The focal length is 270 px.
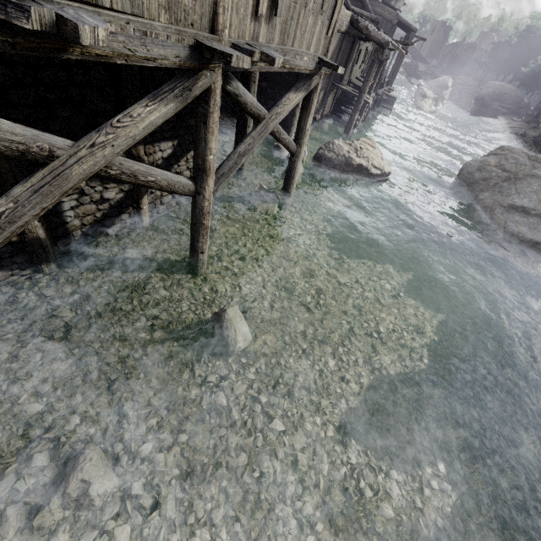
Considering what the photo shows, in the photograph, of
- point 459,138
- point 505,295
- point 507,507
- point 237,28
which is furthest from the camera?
point 459,138

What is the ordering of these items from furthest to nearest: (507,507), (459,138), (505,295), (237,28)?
(459,138) > (505,295) > (507,507) > (237,28)

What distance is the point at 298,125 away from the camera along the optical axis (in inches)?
331

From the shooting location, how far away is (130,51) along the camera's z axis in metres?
2.98

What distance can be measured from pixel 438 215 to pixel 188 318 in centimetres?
1368

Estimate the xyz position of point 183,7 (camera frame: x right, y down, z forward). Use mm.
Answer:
(-1079, -3280, 3369)

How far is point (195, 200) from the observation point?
18.4 feet

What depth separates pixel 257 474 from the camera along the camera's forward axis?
4398 millimetres

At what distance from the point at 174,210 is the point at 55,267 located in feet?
11.5

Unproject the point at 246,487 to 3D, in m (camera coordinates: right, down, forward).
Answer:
(-0.38, 3.42, 4.26)

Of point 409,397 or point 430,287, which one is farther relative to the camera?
point 430,287

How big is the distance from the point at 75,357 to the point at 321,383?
4781mm

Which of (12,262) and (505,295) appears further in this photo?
(505,295)

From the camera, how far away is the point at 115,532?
3521mm

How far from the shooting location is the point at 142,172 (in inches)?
163

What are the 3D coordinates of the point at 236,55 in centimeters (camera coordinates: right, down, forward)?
(-45, -282, 354)

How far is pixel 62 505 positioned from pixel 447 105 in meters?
63.7

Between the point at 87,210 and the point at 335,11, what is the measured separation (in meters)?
7.42

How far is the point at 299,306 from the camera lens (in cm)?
721

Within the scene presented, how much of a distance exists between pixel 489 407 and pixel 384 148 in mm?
17926

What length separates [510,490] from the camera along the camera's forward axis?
522cm

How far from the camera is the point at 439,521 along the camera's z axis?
4566mm

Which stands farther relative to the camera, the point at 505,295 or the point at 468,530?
the point at 505,295
